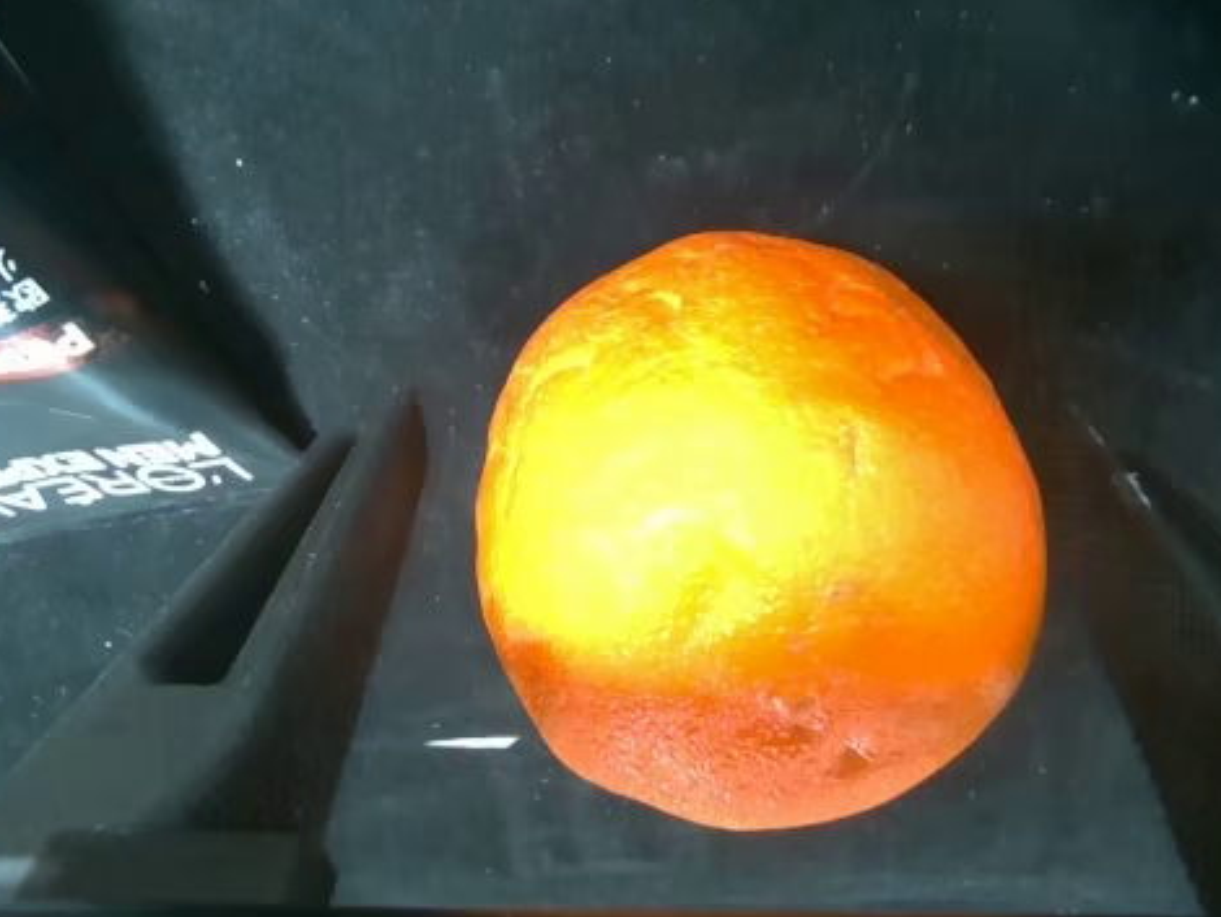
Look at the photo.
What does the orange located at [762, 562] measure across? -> 6.1 cm
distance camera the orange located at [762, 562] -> 7.9 cm
